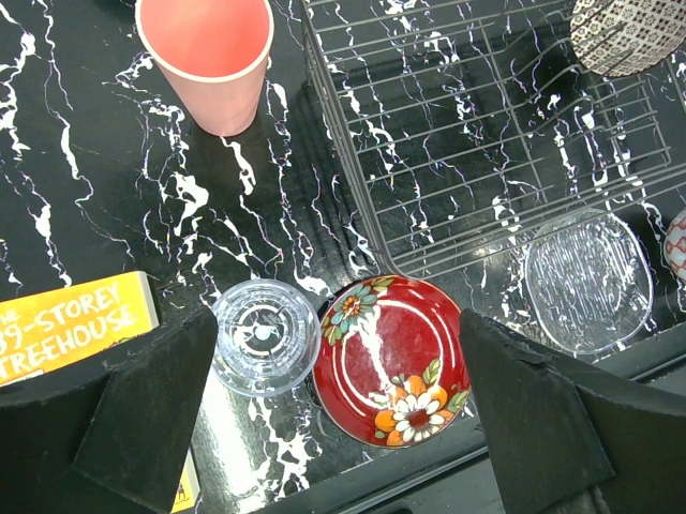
- estimated depth of pixel [570, 57]: 48 cm.
- viewer distance to pixel [203, 120]: 36 cm.
- more remote of pixel [217, 110] and pixel [420, 431]: Pixel [420, 431].
